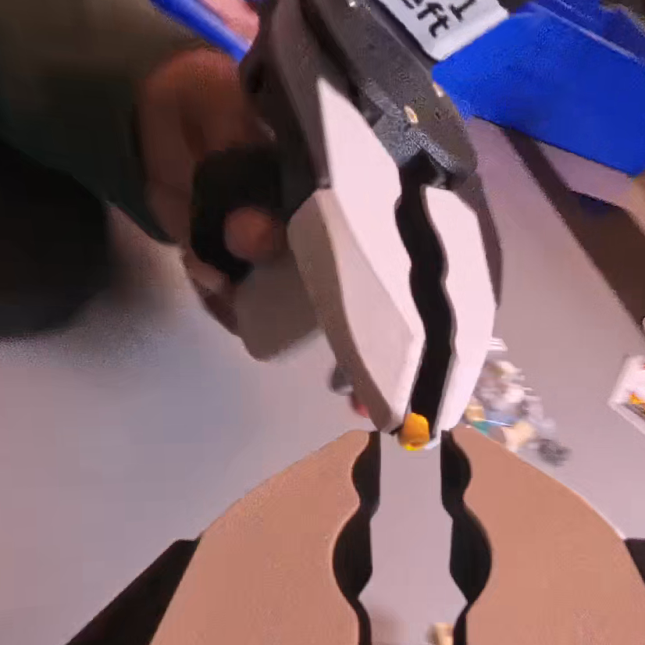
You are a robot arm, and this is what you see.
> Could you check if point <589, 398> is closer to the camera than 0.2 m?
No.
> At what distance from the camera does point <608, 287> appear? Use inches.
Roughly 19.8 in.
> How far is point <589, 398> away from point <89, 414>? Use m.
Roughly 0.284 m.
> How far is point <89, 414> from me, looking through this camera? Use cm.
Roughly 24.0 cm.
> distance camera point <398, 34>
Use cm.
Roughly 23.8 cm.
